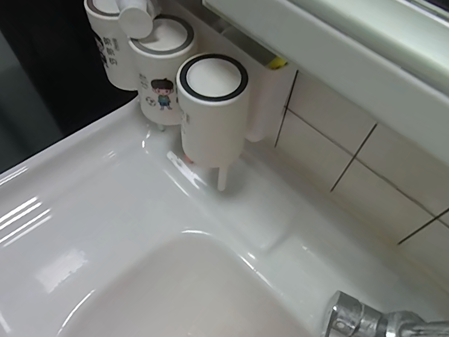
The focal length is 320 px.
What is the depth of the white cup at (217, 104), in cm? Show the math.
Edge pixels: (208, 53), (218, 167)
Physical size: about 12.3 cm
Size in pixels = sqrt((218 - 208)^2 + (167 - 53)^2) = 114 px
Distance from the camera = focal length * physical size / size in pixels = 320 * 12.3 / 114 = 34.5 cm
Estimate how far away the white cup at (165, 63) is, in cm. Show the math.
Edge pixels: (158, 15), (178, 125)
Physical size: about 12.4 cm
Size in pixels = sqrt((178 - 158)^2 + (125 - 15)^2) = 112 px
Distance from the camera = focal length * physical size / size in pixels = 320 * 12.4 / 112 = 35.4 cm
